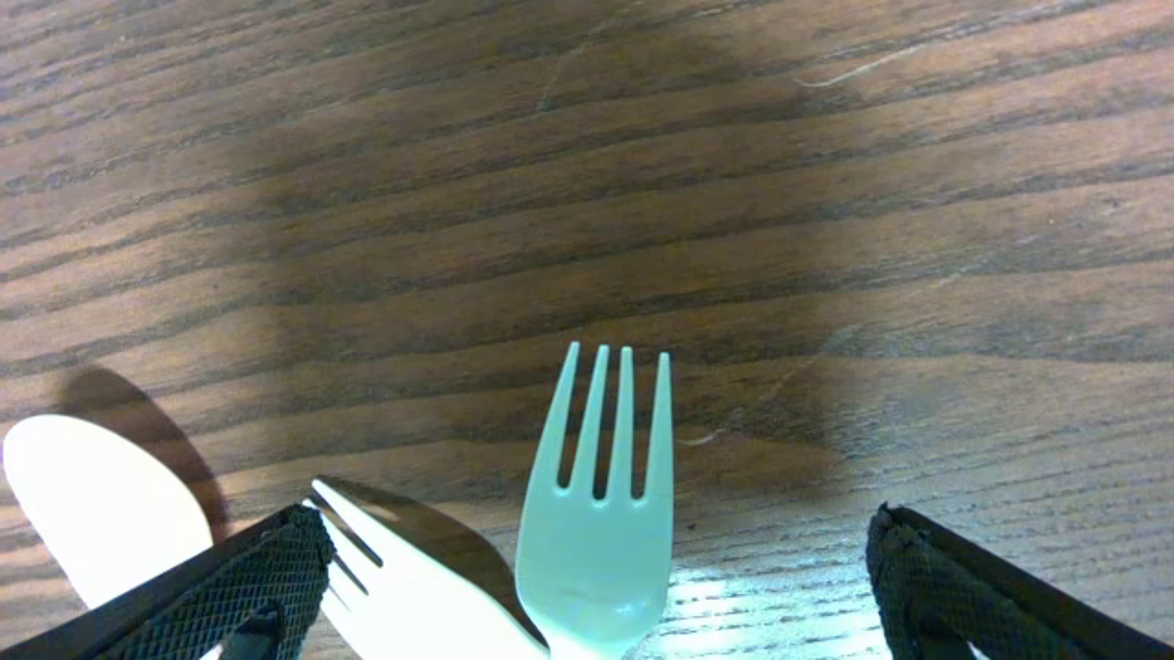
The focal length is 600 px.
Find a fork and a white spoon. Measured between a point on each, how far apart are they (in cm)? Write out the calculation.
Fork: at (593, 561), depth ≈ 10.9 cm
White spoon: at (112, 510), depth ≈ 12.5 cm
Difference across the image ≈ 10.2 cm
Depth difference = 12.5 − 10.9 = 1.6 cm
Straight-line distance = √(difference across the image² + depth difference²) = √(10.2² + 1.6²) = 10.3 cm
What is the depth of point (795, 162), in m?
0.11
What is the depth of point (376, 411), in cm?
12.2
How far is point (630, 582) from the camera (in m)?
0.11
